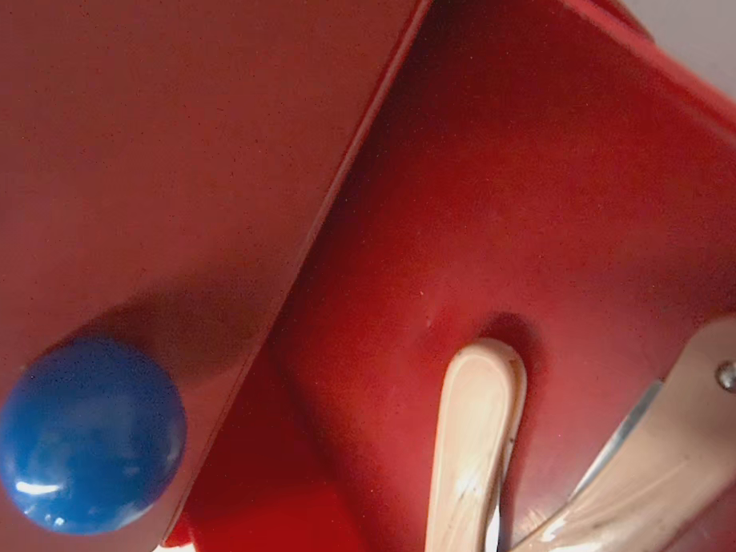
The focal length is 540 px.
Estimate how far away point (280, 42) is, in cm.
7.4
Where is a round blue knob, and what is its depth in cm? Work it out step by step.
Location: (91, 419)
Edge pixels: (24, 372), (154, 502)
Span in the image = √((154 − 24)² + (502 − 372)²) = 184 px
Actual span ≈ 3.0 cm
Distance from the camera = focal length × actual span ÷ span in the image = 540 × 3.0 ÷ 184 = 8.8 cm
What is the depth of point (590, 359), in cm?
13.1
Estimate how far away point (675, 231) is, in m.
0.115
